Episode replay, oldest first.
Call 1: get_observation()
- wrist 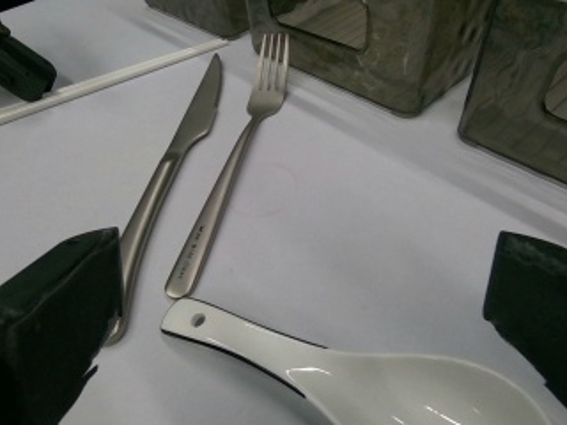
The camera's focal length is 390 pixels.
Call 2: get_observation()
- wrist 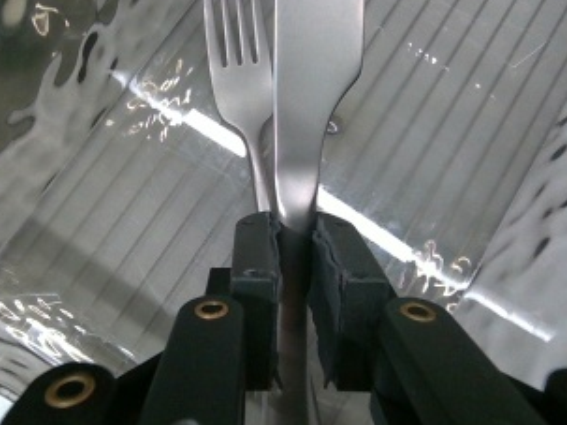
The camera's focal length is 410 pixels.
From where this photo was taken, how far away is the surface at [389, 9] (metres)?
0.169

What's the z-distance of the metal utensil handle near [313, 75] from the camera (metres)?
0.090

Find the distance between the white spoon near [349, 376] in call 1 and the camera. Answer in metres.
0.127

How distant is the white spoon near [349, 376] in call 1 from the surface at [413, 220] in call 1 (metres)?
0.083

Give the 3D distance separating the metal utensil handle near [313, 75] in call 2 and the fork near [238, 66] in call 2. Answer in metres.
0.073

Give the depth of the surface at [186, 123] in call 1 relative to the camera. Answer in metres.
0.247

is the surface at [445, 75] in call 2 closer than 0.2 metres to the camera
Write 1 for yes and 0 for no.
1

